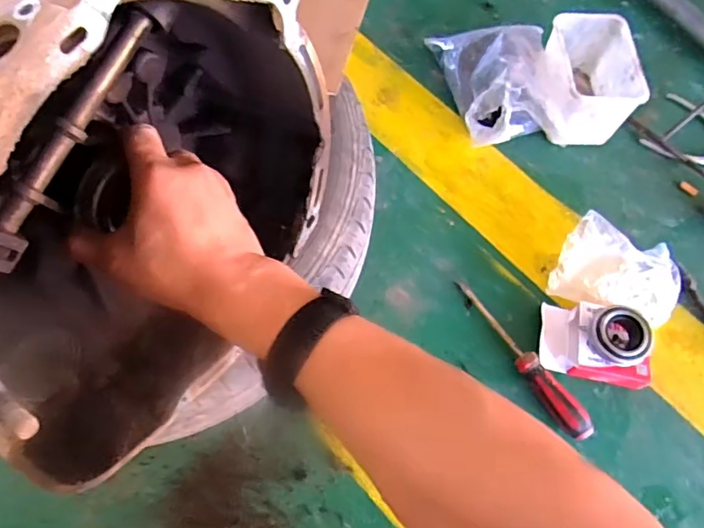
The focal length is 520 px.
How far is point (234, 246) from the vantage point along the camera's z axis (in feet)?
1.051

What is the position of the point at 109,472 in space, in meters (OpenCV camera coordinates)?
(-0.164, 0.141, 0.352)

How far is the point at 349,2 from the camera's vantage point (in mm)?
536

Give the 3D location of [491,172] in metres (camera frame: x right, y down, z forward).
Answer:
(0.199, -0.130, 0.740)

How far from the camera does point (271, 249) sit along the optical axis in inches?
18.46

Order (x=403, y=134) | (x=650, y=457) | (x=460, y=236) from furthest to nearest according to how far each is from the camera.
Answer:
(x=403, y=134) > (x=460, y=236) > (x=650, y=457)

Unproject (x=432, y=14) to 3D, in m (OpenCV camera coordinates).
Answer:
(0.138, -0.425, 0.886)

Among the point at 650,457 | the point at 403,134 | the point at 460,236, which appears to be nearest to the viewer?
the point at 650,457

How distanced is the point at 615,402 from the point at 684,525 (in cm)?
13.6

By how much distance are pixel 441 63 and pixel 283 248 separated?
1.587 ft

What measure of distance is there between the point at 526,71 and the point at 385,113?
0.669 feet

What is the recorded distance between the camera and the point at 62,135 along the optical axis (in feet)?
1.034

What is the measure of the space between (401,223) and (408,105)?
0.216 meters

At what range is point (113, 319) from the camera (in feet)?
1.418

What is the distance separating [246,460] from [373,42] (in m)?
0.635

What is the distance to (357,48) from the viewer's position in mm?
815

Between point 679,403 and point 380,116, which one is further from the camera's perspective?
point 380,116

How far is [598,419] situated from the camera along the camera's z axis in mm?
602

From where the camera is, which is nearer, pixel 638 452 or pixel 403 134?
pixel 638 452

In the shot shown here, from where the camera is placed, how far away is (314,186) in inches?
17.31

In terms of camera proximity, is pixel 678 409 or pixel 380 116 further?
pixel 380 116

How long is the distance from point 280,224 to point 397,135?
35.9 centimetres

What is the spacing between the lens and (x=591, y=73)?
0.792m
